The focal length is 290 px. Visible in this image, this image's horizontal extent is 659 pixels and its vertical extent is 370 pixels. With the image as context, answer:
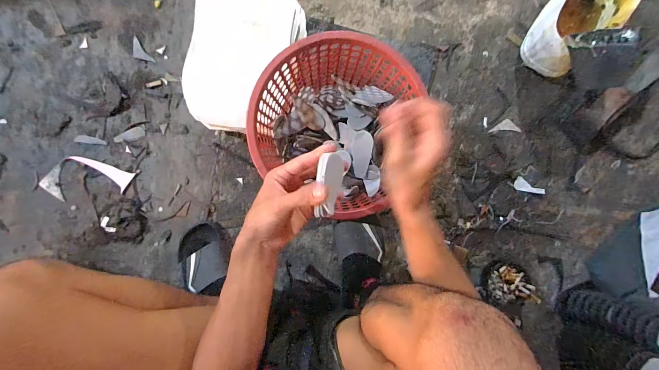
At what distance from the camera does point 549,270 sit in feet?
2.21

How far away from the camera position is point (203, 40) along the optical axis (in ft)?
1.81

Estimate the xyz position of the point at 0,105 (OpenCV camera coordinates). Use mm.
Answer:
(-776, -188, 685)

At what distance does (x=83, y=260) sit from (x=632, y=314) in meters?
1.20

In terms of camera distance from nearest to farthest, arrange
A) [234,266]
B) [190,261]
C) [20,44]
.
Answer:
[234,266] < [190,261] < [20,44]

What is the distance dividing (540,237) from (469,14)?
1.767 ft

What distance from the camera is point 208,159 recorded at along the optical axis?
0.66 meters

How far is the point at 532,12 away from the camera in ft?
2.16

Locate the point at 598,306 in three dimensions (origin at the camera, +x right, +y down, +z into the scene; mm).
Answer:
(571, 257, 617)

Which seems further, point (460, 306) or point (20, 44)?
point (20, 44)

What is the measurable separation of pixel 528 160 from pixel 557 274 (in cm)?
27.4

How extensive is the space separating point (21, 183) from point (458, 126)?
1039 mm

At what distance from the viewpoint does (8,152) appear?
692 millimetres

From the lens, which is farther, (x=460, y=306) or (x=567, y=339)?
(x=567, y=339)

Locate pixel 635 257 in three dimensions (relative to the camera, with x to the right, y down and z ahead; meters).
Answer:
(0.708, 0.167, 0.672)

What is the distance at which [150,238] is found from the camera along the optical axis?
687 millimetres

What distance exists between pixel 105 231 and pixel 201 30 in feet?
1.71

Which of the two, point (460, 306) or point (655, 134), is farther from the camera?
point (655, 134)

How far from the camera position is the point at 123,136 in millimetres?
702

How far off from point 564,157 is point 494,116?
18.5 cm

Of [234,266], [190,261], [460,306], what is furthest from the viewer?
[190,261]

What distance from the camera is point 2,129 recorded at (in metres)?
0.69

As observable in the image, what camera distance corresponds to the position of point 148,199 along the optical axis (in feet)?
2.30
